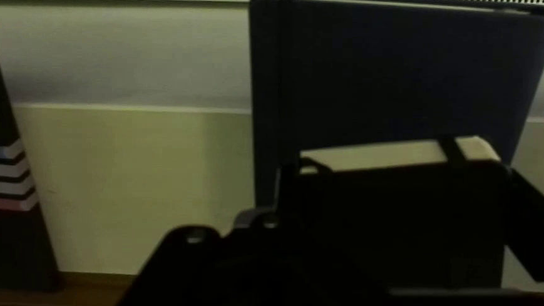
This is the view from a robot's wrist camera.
Question: Where in the image do you see a dark navy notebook, and how far from the camera (in inches)? Return JSON.
Answer: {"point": [400, 55], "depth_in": 8.3}

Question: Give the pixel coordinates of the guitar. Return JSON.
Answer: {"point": null}

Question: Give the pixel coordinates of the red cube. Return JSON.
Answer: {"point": null}

